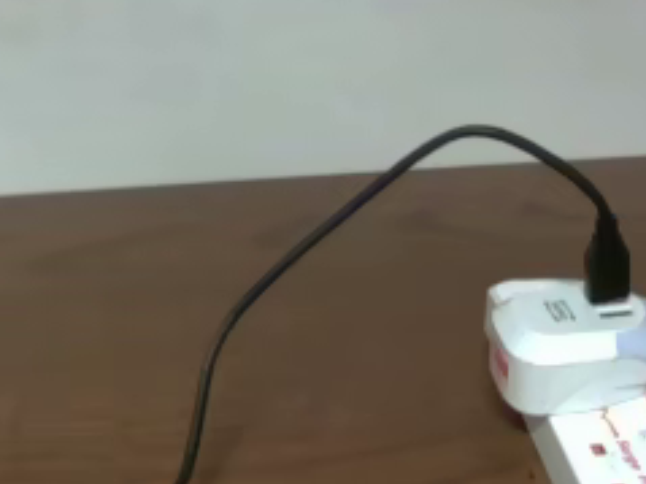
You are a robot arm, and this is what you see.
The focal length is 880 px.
(1) Which of the point at [279, 444] and the point at [25, 20] is at the front, depth-wise? Tell me briefly.
Solution: The point at [279, 444] is closer.
(2) How much is the distance from the point at [25, 20] to the point at [225, 415]? Tell me briefly.
Solution: My estimate is 322 millimetres.
(3) depth from camera for the point at [568, 255]
Tell me briefly.
Solution: Roughly 508 millimetres from the viewpoint.
(4) Checking: how far is the point at [85, 147] from my camera right now? Tell me briefly.
Solution: Around 614 millimetres.
(5) From the camera, how far is the point at [6, 390]? Tell me briefly.
Solution: That's 412 millimetres.
(6) the point at [606, 101] or the point at [225, 415] nearer to camera
Tell me briefly.
Solution: The point at [225, 415] is the nearer one.
